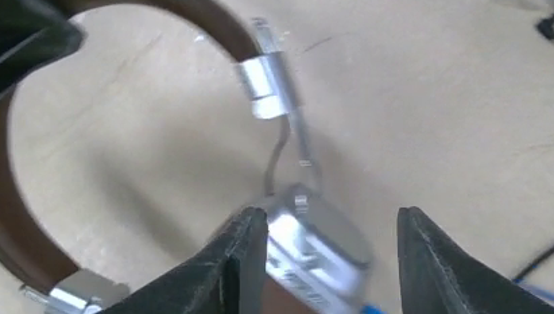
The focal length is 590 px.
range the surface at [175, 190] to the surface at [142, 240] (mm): 35
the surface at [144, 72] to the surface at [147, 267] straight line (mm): 120
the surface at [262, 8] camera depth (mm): 369
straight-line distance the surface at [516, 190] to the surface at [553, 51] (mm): 88
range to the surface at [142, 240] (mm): 359
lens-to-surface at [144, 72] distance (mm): 374
